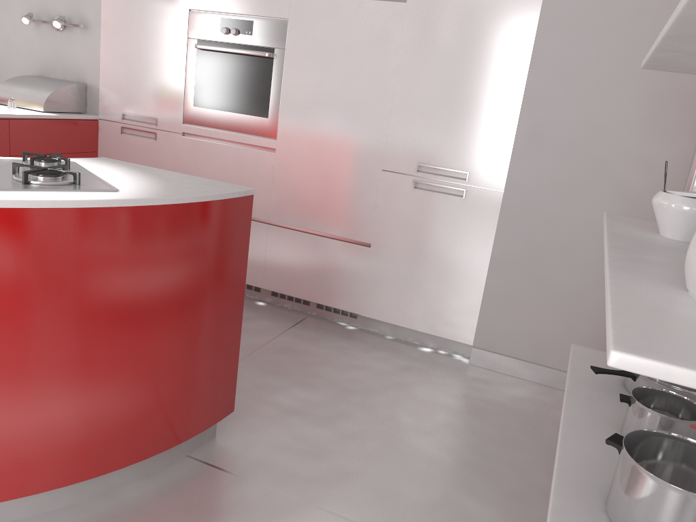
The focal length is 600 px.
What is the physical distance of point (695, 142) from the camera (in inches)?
96.3

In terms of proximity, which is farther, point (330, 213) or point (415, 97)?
point (330, 213)

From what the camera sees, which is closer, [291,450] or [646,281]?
[646,281]

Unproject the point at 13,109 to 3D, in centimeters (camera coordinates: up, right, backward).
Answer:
(80, -177, -319)

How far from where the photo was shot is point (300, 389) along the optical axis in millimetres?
2510

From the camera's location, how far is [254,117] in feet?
10.5

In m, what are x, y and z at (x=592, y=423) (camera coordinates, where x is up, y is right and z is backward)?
(-0.45, 0.68, -1.68)

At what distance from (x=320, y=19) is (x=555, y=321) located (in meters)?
1.83

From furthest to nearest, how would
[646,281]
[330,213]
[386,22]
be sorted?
1. [330,213]
2. [386,22]
3. [646,281]

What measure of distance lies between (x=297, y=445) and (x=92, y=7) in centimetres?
279

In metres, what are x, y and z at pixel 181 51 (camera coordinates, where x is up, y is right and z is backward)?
(1.14, -0.91, -3.27)

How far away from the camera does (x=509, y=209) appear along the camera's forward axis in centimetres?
278

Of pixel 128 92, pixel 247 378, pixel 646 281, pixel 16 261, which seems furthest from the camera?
pixel 128 92

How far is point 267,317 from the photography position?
3.22 metres

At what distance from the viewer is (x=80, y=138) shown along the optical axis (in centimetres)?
349

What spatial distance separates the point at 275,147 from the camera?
317 cm

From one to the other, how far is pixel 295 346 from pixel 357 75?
1.35m

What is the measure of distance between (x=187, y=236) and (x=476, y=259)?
5.28 ft

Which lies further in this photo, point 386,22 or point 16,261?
point 386,22

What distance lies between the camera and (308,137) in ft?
10.1

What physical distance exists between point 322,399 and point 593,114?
1.66 m

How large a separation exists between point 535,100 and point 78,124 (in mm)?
2501

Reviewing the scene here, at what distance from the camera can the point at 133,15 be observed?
11.0 feet
